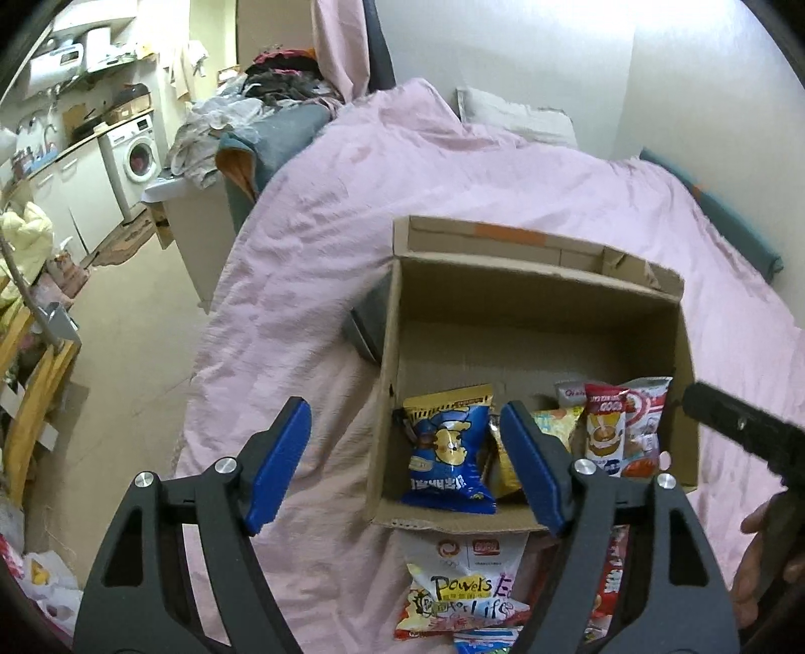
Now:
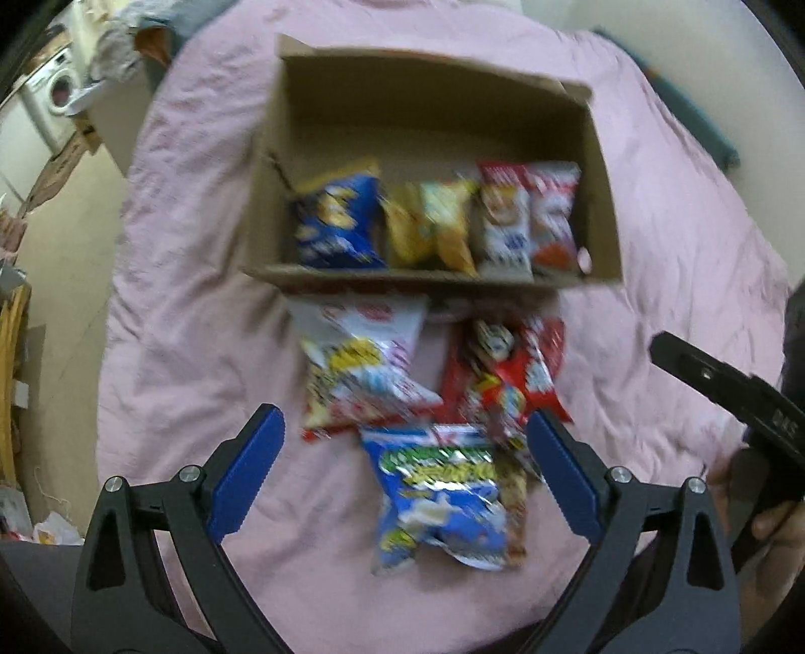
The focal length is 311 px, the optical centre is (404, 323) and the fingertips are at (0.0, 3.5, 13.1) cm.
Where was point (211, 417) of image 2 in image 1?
[298, 607]
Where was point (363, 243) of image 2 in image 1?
[472, 473]
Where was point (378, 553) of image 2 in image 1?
out of view
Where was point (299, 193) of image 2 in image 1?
[406, 409]
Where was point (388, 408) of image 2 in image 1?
[486, 624]
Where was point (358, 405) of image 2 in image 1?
[459, 621]
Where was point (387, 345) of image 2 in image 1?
[496, 580]
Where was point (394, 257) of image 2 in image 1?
[500, 486]
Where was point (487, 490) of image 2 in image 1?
out of view
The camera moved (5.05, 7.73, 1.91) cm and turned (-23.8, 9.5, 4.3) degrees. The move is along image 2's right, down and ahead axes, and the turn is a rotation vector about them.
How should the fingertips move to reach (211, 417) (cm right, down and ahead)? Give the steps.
Match in image 1: (298, 607)
Lens distortion: too large to triangulate
Depth by eye ≈ 19.8 cm
Right of the camera ≈ -14.9 cm
Down from the camera ≈ 7.2 cm
Offset = (right, down, depth) − fingertips = (-14.9, 7.2, 19.8) − (0.0, 3.5, 13.1) = (-14.9, 3.7, 6.7) cm
Is that point where the fingertips would close? no
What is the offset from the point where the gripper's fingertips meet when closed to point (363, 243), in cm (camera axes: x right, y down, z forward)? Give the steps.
Match in image 1: (472, 473)
Lens distortion: too large to triangulate
Depth by eye ≈ 23.7 cm
Right of the camera ≈ -3.2 cm
Down from the camera ≈ -6.3 cm
Offset = (right, down, depth) − fingertips = (-3.2, -6.3, 23.7) − (0.0, 3.5, 13.1) = (-3.2, -9.8, 10.6) cm
Is that point where the fingertips would close? no
